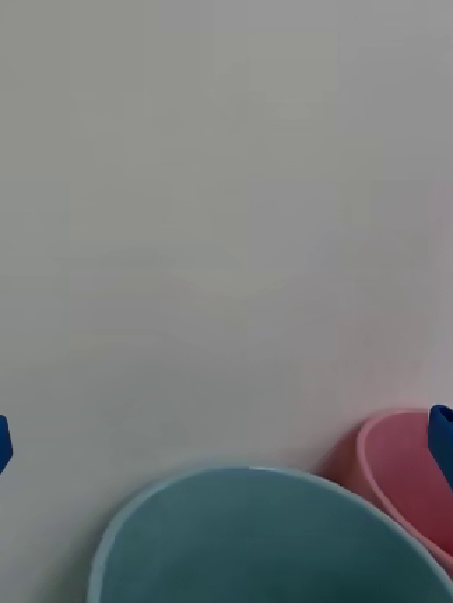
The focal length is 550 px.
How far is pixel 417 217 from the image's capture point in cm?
32.2

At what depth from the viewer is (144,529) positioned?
0.269m

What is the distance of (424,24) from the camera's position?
0.266m

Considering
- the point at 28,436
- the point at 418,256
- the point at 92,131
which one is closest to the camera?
the point at 92,131

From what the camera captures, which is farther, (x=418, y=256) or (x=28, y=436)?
(x=418, y=256)

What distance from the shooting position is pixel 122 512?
0.843 ft

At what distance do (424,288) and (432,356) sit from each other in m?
0.068

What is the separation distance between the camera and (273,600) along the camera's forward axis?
316 mm

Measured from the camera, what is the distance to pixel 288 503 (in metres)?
0.305

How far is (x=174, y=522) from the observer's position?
0.285 meters

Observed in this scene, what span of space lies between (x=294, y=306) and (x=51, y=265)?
134mm

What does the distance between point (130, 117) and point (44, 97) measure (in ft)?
0.107

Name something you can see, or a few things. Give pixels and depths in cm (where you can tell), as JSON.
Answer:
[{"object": "light blue bin", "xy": [284, 599], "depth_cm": 31.5}, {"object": "pink bin", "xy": [450, 507]}]

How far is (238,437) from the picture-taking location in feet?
1.023

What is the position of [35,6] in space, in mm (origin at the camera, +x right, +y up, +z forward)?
(-60, 94, 168)

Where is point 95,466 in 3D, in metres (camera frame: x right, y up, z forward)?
(-0.061, -0.077, 0.261)

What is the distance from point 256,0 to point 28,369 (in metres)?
0.172

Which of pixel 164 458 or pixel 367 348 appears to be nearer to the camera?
pixel 164 458
